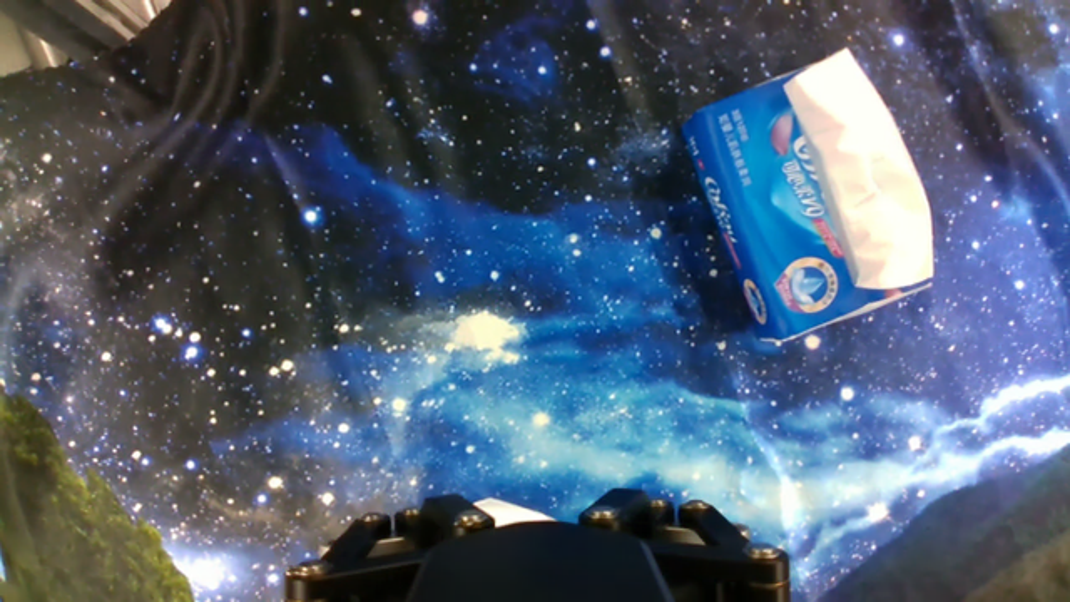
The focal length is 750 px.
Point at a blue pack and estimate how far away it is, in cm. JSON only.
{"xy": [744, 136], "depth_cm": 41.6}
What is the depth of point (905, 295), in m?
0.425
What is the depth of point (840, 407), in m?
0.468
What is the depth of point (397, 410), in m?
0.449
